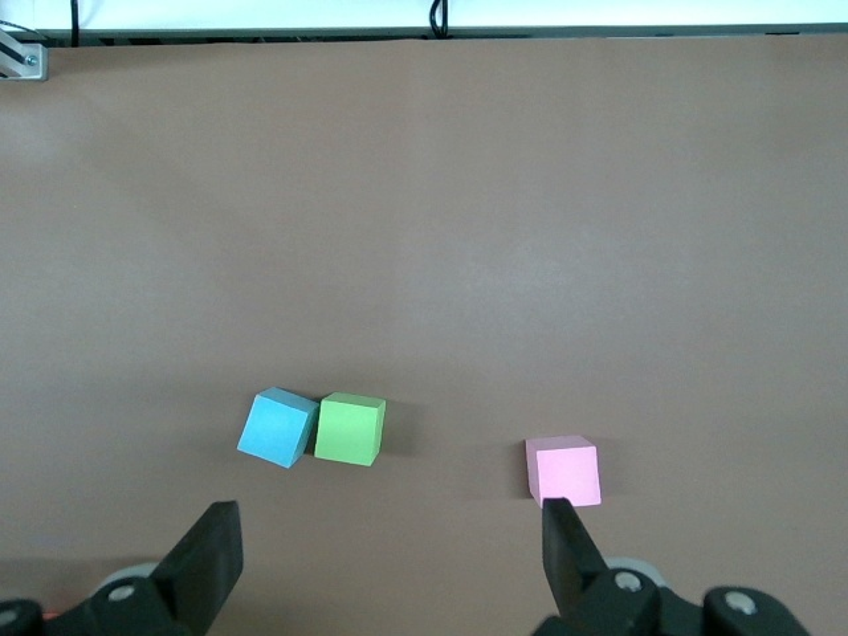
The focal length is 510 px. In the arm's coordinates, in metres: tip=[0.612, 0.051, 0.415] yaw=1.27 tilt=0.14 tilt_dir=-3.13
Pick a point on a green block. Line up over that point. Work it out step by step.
Green block: at (349, 418)
Going straight down, the gripper lands at: (430, 378)
Error right in the picture: about -0.082 m
Error up in the picture: about -0.034 m
Picture right, in the arm's axes = (cos(yaw), sin(yaw)) = (cos(1.27), sin(1.27)) = (0.296, 0.955)
Picture up, in the arm's axes = (-sin(yaw), cos(yaw)) = (-0.955, 0.296)
Move = error right * picture right + error up * picture up = -0.082 * (0.296, 0.955) + (-0.034) * (-0.955, 0.296) = (0.008, -0.088) m
Goal = tip + move = (0.612, 0.051) + (0.008, -0.088) = (0.620, -0.037) m
Distance to move = sqrt(0.008^2 + (-0.088)^2) = 0.088 m
Lined up already (within 0.02 m)? 0.088 >= 0.02, so no
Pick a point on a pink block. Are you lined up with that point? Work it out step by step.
Pink block: at (561, 463)
Going straight down, the gripper lands at: (430, 378)
Error right in the picture: about 0.135 m
Error up in the picture: about -0.083 m
Picture right, in the arm's axes = (cos(yaw), sin(yaw)) = (cos(1.27), sin(1.27)) = (0.296, 0.955)
Picture up, in the arm's axes = (-sin(yaw), cos(yaw)) = (-0.955, 0.296)
Move = error right * picture right + error up * picture up = 0.135 * (0.296, 0.955) + (-0.083) * (-0.955, 0.296) = (0.119, 0.104) m
Goal = tip + move = (0.612, 0.051) + (0.119, 0.104) = (0.731, 0.155) m
Distance to move = sqrt(0.119^2 + 0.104^2) = 0.158 m
Lined up (within 0.02 m)? 0.158 >= 0.02, so no
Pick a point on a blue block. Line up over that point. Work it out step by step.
Blue block: at (281, 420)
Going straight down, the gripper lands at: (430, 378)
Error right in the picture: about -0.152 m
Error up in the picture: about -0.036 m
Picture right, in the arm's axes = (cos(yaw), sin(yaw)) = (cos(1.27), sin(1.27)) = (0.296, 0.955)
Picture up, in the arm's axes = (-sin(yaw), cos(yaw)) = (-0.955, 0.296)
Move = error right * picture right + error up * picture up = -0.152 * (0.296, 0.955) + (-0.036) * (-0.955, 0.296) = (-0.011, -0.156) m
Goal = tip + move = (0.612, 0.051) + (-0.011, -0.156) = (0.601, -0.105) m
Distance to move = sqrt((-0.011)^2 + (-0.156)^2) = 0.156 m
Lined up already (within 0.02 m)? 0.156 >= 0.02, so no
